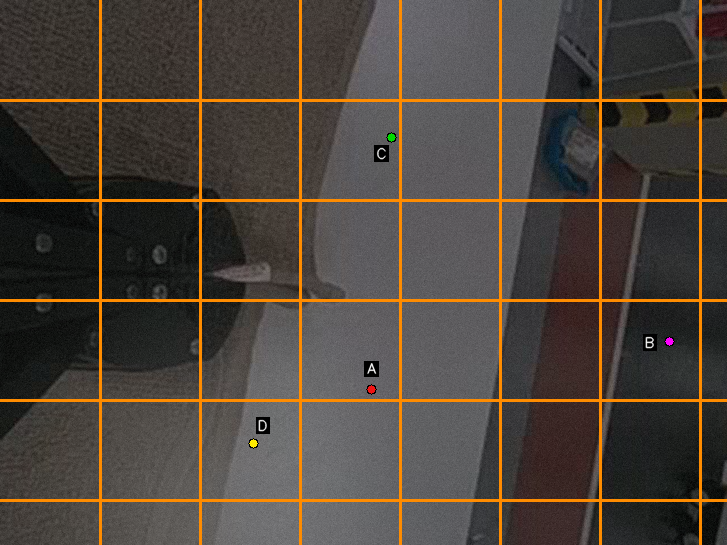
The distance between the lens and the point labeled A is 30.1 centimetres.
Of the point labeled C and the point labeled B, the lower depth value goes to the point labeled C.
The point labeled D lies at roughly 25.5 centimetres from the camera.
